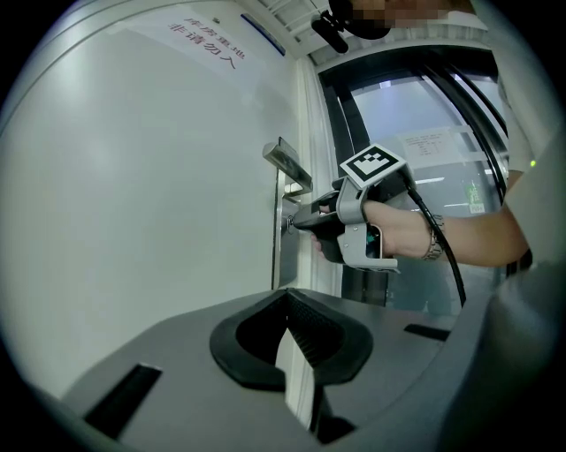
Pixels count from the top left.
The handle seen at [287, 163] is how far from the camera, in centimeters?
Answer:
approximately 18.0 centimeters
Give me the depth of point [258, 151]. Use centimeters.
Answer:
approximately 22.5 centimeters
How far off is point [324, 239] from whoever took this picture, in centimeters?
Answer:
approximately 20.3 centimeters
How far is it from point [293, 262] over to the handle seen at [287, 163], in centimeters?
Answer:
approximately 18.5 centimeters
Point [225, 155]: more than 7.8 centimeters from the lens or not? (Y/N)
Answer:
Y
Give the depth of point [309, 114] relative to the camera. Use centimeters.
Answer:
approximately 37.3 centimeters
